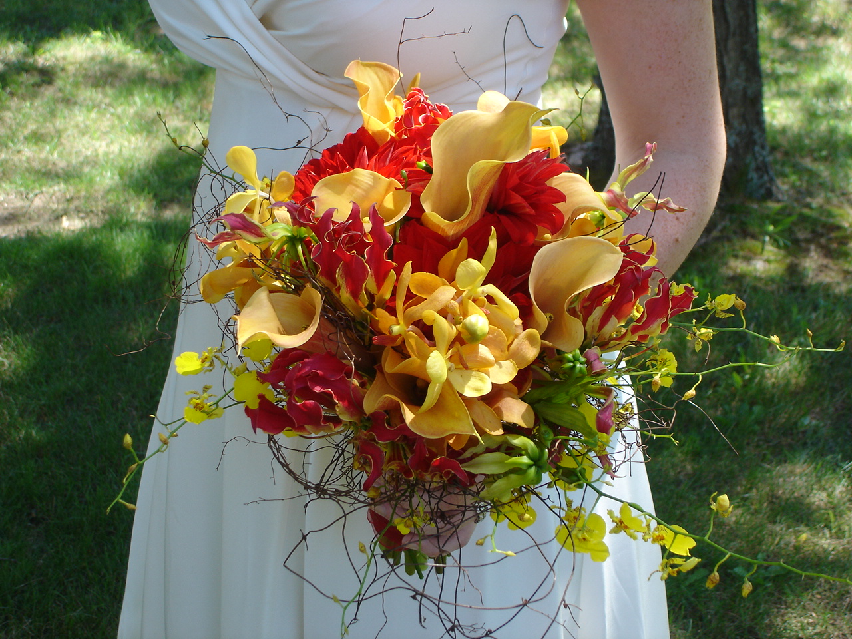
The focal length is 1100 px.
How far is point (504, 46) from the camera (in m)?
0.888
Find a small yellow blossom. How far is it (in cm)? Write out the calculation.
Position in the image: (584, 533)
Opposite edges: (563, 516), (608, 556)
Apparent span = √((608 - 563)² + (556 - 516)²) = 60 px
Physical span ≈ 3.8 cm
Distance = focal length × physical span / apparent span = 1100 × 3.8 / 60 = 69.7 cm
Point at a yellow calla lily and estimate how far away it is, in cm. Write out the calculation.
Position in the image: (473, 163)
Opposite edges: (428, 227), (517, 101)
Apparent span = √((517 - 428)² + (227 - 101)²) = 154 px
Physical span ≈ 8.9 cm
Distance = focal length × physical span / apparent span = 1100 × 8.9 / 154 = 63.6 cm
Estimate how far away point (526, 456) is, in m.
0.630
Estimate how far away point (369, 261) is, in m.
0.609
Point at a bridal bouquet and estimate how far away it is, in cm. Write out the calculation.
Position in the image: (448, 321)
Opposite edges: (231, 151), (725, 513)
Apparent span = √((725 - 231)² + (513 - 151)²) = 612 px
Physical span ≈ 35.9 cm
Distance = focal length × physical span / apparent span = 1100 × 35.9 / 612 = 64.5 cm
